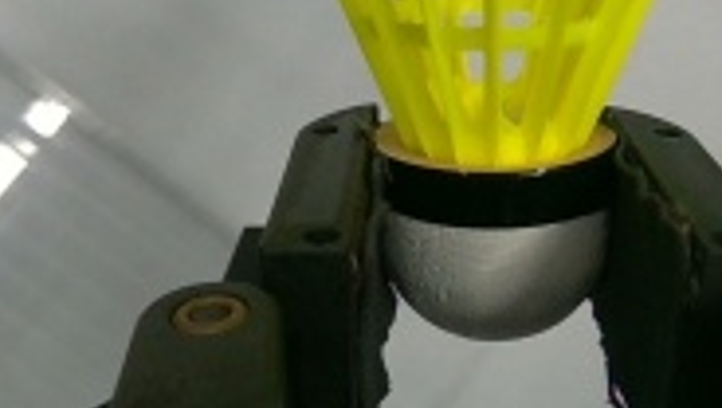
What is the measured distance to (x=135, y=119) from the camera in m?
0.27

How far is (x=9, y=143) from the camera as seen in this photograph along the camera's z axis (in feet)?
0.89

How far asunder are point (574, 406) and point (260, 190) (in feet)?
0.40

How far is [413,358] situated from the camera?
270 mm

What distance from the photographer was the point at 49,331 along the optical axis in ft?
0.88

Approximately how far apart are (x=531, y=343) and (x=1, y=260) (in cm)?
16.6

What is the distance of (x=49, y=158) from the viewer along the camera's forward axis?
0.27 meters

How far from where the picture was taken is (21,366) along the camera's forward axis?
0.27 m

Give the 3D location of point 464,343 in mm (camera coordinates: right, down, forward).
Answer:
(33, 44, 271)

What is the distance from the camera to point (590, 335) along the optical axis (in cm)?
27.2

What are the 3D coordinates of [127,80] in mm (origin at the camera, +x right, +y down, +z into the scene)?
(-73, -39, 272)

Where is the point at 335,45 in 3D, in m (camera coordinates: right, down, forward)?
(-0.008, -0.052, 0.274)

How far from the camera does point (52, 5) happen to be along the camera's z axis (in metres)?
0.27

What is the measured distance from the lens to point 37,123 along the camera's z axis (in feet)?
0.89
